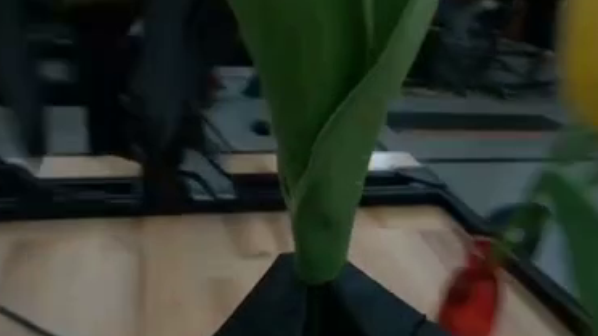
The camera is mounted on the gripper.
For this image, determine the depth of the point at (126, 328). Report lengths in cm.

about 42.9 cm

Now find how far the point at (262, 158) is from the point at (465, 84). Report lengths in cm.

about 410.1 cm

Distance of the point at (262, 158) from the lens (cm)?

about 76.3 cm

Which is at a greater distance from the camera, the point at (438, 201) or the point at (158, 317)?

the point at (438, 201)

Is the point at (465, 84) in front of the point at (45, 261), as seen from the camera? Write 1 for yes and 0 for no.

0

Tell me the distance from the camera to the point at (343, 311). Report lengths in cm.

about 8.0 cm

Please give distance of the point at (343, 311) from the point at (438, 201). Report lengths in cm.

about 65.0 cm

